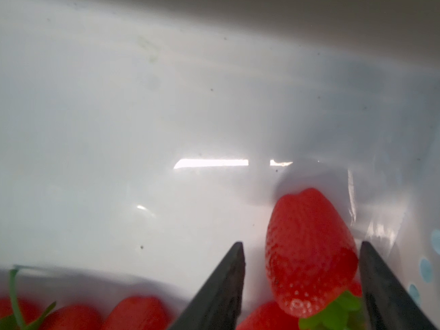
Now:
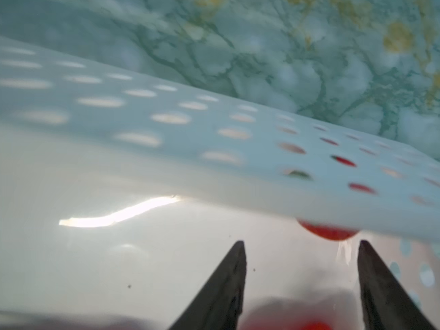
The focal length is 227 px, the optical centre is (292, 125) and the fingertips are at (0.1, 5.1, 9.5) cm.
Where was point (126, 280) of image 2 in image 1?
[138, 240]
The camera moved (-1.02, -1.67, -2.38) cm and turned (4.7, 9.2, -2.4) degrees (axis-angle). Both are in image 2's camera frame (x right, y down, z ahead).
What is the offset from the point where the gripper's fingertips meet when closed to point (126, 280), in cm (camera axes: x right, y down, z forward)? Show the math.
Match in image 1: (138, 240)
Lens distortion: small
Corrected for the turn = (138, 240) rotated by (-4.7, -9.2, 2.4) degrees = (61, 275)
Shift in x = 61 − 126 = -65 px
Pixels from centre = 61 − 292 = -231 px
Depth = (focal length × move right − pixels from centre × move ahead) / shift = (227 × (-1.02) − (-231) × (-2.38)) / (-65) = (-231.54 − 549.78) / (-65) = -781.32 / (-65) = 12.0 cm
Right of the camera ≈ -8.8 cm
Down from the camera ≈ 7.6 cm
Offset = (right, down, depth) − fingertips = (-8.8, 7.6, 12.0) − (0.1, 5.1, 9.5) = (-8.9, 2.5, 2.5) cm
Between the fingers? no
